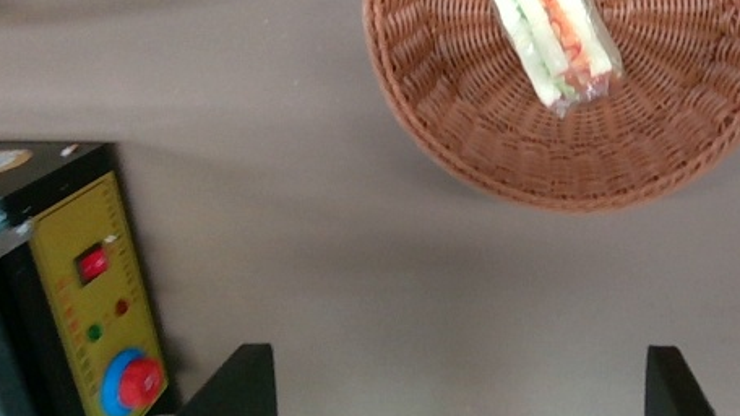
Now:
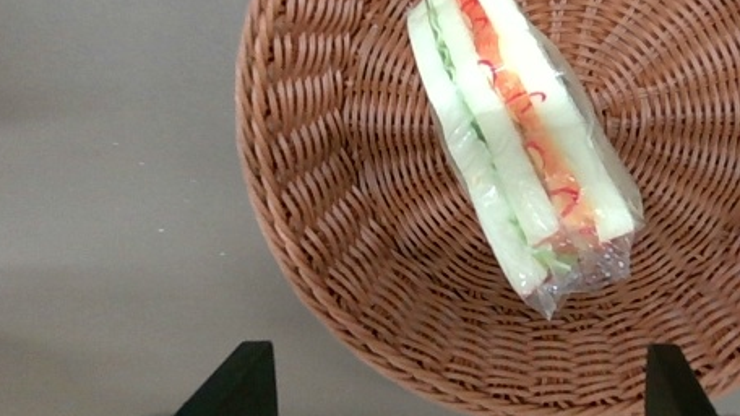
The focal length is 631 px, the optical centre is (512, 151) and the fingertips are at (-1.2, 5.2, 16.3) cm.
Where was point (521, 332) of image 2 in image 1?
[542, 154]
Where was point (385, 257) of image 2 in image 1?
[452, 101]
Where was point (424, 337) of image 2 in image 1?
[478, 152]
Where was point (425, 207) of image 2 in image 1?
[480, 67]
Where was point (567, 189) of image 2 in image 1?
[574, 45]
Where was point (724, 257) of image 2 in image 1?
[680, 106]
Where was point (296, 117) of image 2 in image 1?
[398, 3]
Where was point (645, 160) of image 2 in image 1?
[628, 37]
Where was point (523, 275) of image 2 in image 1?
[547, 95]
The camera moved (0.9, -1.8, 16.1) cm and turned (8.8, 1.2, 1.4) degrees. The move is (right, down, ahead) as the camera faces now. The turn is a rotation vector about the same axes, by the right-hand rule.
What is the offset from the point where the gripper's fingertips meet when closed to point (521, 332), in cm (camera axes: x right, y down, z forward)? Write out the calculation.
Match in image 1: (542, 154)
Lens distortion: small
Without the rotation = (542, 154) rotated by (-8.8, -1.2, -1.4) degrees = (530, 251)
Disparity in y = 251 - 332 = -81 px
Pixels from centre = 251 - 151 = 100 px
Depth = (focal length * move down - pixels from centre * move ahead) / disparity = (631 * (-1.8) - 100 * 16.1) / (-81) = (-1135.8 - 1610) / (-81) = -2745.8 / (-81) = 33.9 cm
Right of the camera = (x - centre x) * depth / focal length = (521 - 512) * 33.9 / 631 = 0.5 cm
Down from the camera = (y - centre y) * depth / focal length = (332 - 151) * 33.9 / 631 = 9.7 cm
Offset = (right, down, depth) - fingertips = (0.5, 9.7, 33.9) - (-1.2, 5.2, 16.3) = (1.7, 4.5, 17.6) cm
Between the fingers? no
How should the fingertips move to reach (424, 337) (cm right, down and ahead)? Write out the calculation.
Match in image 1: (478, 152)
Lens distortion: small
Without the rotation = (478, 152) rotated by (-8.8, -1.2, -1.4) degrees = (465, 251)
Disparity in y = 251 - 337 = -86 px
Pixels from centre = 251 - 151 = 100 px
Depth = (focal length * move down - pixels from centre * move ahead) / disparity = (631 * (-1.8) - 100 * 16.1) / (-86) = (-1135.8 - 1610) / (-86) = -2745.8 / (-86) = 31.9 cm
Right of the camera = (x - centre x) * depth / focal length = (424 - 512) * 31.9 / 631 = -4.4 cm
Down from the camera = (y - centre y) * depth / focal length = (337 - 151) * 31.9 / 631 = 9.4 cm
Offset = (right, down, depth) - fingertips = (-4.4, 9.4, 31.9) - (-1.2, 5.2, 16.3) = (-3.2, 4.2, 15.6) cm
Between the fingers? no
